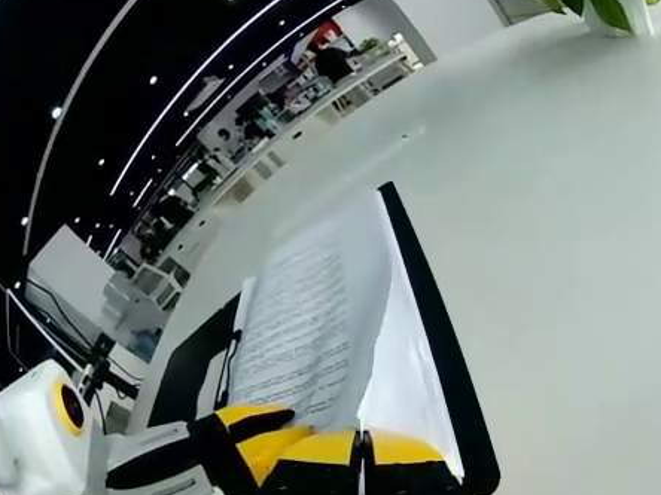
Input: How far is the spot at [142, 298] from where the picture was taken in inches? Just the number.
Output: 121.7
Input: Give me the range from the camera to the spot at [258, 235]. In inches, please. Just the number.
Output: 23.9
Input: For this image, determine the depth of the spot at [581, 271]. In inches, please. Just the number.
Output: 4.9
